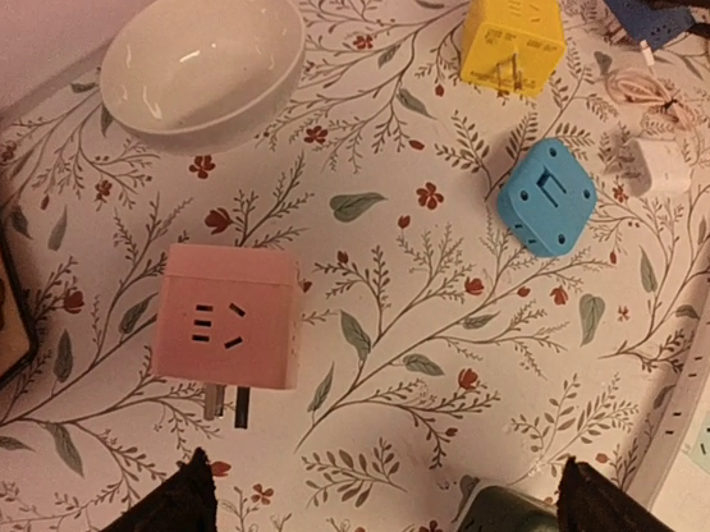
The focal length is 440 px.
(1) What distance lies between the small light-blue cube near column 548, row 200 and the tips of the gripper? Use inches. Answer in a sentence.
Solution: Right now, the small light-blue cube near column 548, row 200 is 7.8 inches from the gripper tips.
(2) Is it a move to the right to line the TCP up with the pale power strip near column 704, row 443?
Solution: yep
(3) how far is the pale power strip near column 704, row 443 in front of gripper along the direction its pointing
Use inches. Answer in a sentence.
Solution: Depth-wise, along the approach, the pale power strip near column 704, row 443 lies in front of the fingers by 3.1 inches.
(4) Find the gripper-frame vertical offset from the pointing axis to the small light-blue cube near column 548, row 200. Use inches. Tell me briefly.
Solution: You'd move 0.8 inches up.
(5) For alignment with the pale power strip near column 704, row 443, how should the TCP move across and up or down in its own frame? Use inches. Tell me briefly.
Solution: It's 7.7 inches right and 3.8 inches down.
